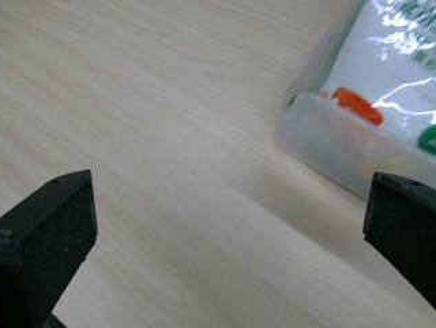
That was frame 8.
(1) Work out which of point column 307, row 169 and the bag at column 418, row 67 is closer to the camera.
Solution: the bag at column 418, row 67
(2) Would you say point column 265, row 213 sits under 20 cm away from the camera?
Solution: nope
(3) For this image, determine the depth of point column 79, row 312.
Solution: approximately 20.7 cm
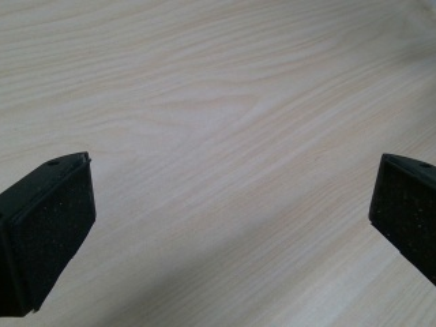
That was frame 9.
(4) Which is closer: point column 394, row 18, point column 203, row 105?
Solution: point column 203, row 105
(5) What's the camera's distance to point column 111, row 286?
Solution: approximately 12.9 cm
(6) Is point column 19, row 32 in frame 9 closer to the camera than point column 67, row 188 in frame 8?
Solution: nope
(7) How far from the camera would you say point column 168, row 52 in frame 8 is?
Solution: approximately 31.5 cm
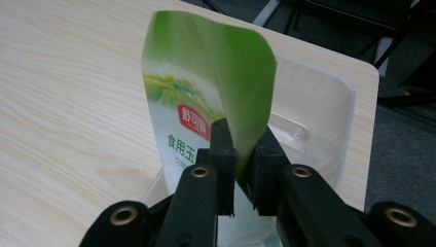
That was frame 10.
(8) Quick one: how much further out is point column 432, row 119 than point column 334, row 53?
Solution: approximately 68.4 cm
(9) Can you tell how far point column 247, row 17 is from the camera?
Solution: approximately 144.4 cm
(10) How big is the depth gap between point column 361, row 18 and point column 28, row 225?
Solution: approximately 61.5 cm
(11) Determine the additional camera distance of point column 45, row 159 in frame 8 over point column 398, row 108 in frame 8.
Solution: approximately 5.0 cm
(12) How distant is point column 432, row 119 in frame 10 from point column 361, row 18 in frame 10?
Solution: approximately 66.2 cm
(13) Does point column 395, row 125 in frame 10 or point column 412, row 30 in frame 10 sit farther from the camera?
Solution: point column 412, row 30 in frame 10
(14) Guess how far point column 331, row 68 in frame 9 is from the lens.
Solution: approximately 24.9 cm
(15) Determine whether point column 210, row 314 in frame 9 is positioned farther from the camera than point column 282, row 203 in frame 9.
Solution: nope
